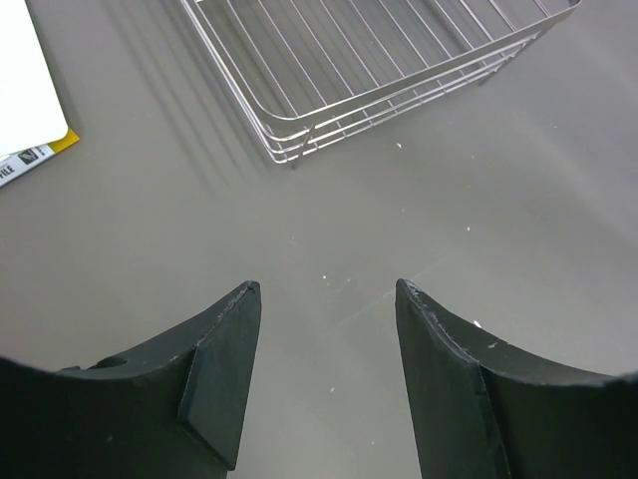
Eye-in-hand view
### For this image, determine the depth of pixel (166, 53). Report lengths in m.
That's 0.385 metres.

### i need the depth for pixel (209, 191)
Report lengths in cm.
Its depth is about 35.0 centimetres.

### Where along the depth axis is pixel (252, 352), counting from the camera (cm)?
Roughly 13.5 centimetres from the viewpoint.

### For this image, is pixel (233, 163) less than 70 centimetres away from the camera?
Yep

